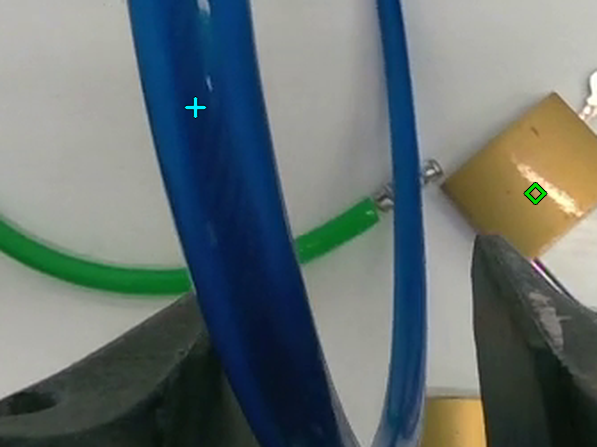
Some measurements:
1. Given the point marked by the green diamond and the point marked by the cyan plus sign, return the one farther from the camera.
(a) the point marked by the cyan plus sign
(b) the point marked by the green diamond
b
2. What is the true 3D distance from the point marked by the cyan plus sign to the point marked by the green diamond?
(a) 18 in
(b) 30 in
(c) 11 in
c
